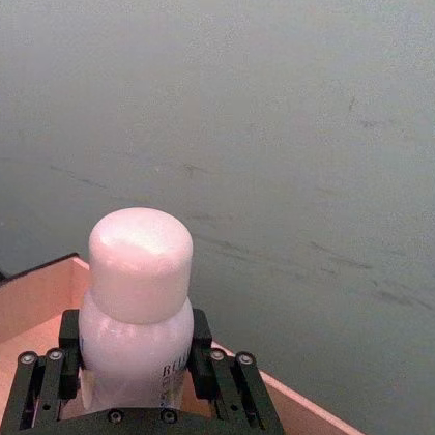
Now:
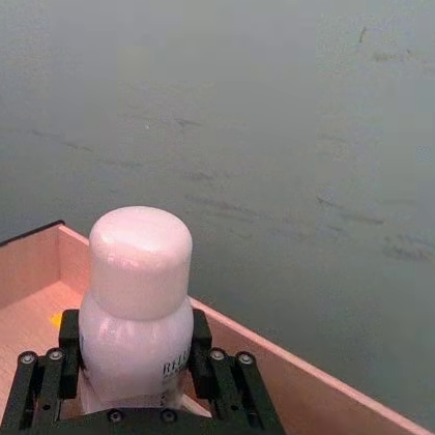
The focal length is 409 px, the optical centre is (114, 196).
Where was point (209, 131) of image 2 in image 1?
[215, 176]
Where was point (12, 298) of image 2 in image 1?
[28, 325]
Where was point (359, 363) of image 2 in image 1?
[350, 397]
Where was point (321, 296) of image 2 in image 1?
[315, 333]
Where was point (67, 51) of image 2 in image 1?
[86, 96]
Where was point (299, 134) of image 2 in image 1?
[296, 184]
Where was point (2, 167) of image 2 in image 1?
[17, 197]
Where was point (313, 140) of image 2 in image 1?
[308, 191]
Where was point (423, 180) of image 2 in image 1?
[405, 232]
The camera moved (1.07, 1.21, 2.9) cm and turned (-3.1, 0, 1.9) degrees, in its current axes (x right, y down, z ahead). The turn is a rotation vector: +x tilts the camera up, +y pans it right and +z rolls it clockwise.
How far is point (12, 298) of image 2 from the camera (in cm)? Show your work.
In image 1: (28, 325)
Lens distortion: small
With the camera's turn undone = (28, 325) rotated by (3.1, 0, -1.9) degrees = (33, 304)
Disparity in x = 33 - 12 = 21 px
Pixels from centre = 33 - 114 = -81 px
Depth = (focal length * move right - pixels from centre * move ahead) / disparity = (409 * 1.07 - (-81) * 2.9) / 21 = (437.63 - (-234.9)) / 21 = 672.53 / 21 = 32.0 cm
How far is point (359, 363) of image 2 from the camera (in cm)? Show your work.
In image 1: (350, 397)
Lens distortion: small
With the camera's turn undone = (350, 397) rotated by (3.1, 0, -1.9) degrees = (350, 363)
Disparity in x = 350 - 359 = -9 px, too small to triangulate
Estimated depth: about 28.8 cm
